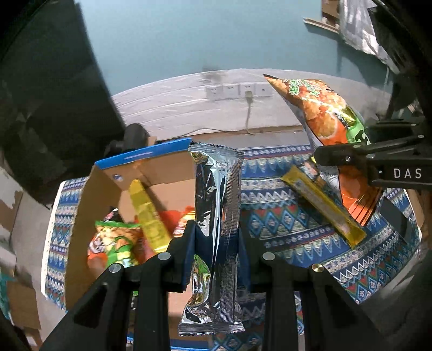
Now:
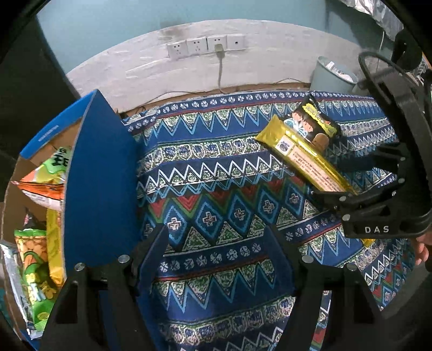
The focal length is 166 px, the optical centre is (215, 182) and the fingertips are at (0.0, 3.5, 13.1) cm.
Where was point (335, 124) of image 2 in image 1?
[332, 169]
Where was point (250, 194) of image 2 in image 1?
[278, 212]
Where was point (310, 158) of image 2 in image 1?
[313, 191]
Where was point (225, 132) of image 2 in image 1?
[263, 174]
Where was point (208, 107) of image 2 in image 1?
[252, 156]
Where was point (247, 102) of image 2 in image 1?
[277, 153]
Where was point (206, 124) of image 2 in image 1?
[252, 168]
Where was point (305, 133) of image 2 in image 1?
[312, 176]
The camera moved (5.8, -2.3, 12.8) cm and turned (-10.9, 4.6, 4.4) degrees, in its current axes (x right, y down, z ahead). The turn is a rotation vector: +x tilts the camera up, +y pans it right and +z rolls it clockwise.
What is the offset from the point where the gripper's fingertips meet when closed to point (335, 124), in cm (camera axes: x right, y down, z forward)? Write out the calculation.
In image 1: (332, 169)
Lens distortion: too large to triangulate
Estimated depth ≈ 20.0 cm
Right of the camera ≈ 19.0 cm
Down from the camera ≈ -9.0 cm
Offset = (right, down, depth) - fingertips = (19.0, -9.0, 20.0) - (0.0, 3.5, 13.1) = (19.0, -12.5, 6.9) cm
Is that point where the fingertips would close? no
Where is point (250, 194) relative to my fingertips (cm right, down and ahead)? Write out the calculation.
In image 1: (278, 212)
Lens distortion: too large to triangulate
Estimated depth ≈ 18.7 cm
Right of the camera ≈ 4.1 cm
Down from the camera ≈ 1.4 cm
Offset = (right, down, depth) - fingertips = (4.1, 1.4, 18.7) - (0.0, 3.5, 13.1) = (4.1, -2.1, 5.6) cm
Is that point where the fingertips would close? no
